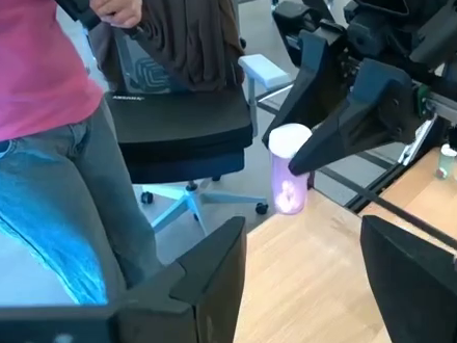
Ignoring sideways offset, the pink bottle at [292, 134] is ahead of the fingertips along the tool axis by 0.107 meters.
